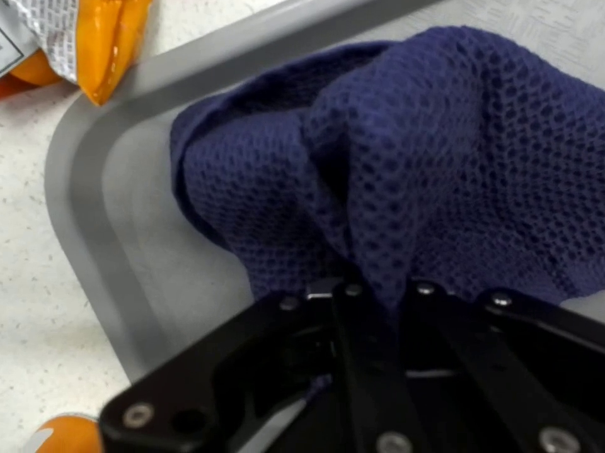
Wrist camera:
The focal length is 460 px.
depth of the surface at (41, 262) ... 23.1 cm.
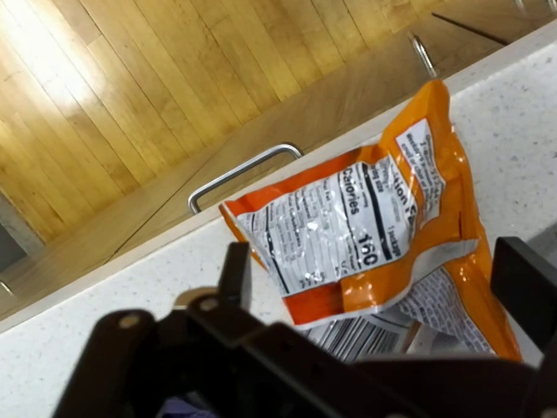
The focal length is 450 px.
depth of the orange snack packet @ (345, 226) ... 17.3 cm.
